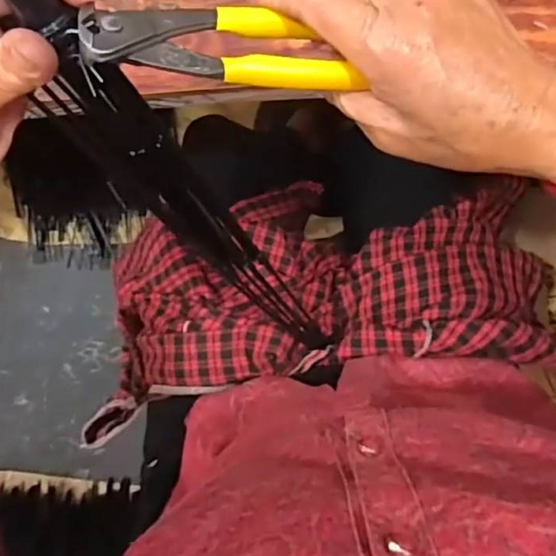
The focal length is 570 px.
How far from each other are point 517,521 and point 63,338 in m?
1.080

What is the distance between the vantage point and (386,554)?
9.36 inches

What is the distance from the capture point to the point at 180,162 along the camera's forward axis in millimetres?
326

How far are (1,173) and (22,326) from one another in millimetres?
319

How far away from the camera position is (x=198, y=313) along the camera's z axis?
556 mm

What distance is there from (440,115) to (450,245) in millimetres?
351

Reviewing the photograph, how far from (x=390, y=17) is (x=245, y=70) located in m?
0.065

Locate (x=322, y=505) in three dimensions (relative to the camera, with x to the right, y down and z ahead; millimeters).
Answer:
(19, 96, 270)

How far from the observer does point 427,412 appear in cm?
35.6

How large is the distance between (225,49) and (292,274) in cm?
25.1

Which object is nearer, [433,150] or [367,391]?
[433,150]

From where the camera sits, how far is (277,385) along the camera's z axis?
1.667 feet

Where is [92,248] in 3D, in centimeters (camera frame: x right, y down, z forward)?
(-38.1, -6.9, 115.7)

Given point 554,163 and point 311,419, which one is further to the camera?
point 311,419

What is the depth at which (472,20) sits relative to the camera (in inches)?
9.15

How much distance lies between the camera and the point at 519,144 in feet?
0.774

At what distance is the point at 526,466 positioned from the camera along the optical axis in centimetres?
29.0

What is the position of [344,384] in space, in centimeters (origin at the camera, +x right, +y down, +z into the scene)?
(5.0, 7.7, 45.5)

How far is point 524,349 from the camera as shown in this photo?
524 mm

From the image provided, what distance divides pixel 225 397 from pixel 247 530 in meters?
0.245
